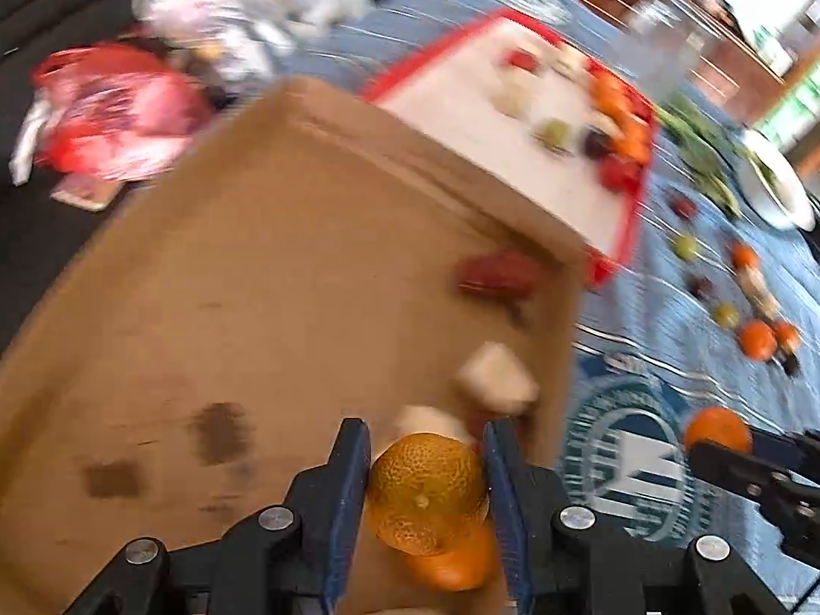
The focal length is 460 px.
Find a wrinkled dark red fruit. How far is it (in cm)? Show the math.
Position in the image: (503, 276)
Edge pixels: (456, 275), (542, 275)
Size in the image = 542 - 456 = 86 px
True size: about 4.8 cm
Depth = focal length * true size / size in the image = 460 * 4.8 / 86 = 25.7 cm
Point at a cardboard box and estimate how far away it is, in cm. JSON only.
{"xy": [271, 292], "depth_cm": 20.7}
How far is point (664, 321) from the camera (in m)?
0.31
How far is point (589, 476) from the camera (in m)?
0.23
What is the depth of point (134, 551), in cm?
6.4
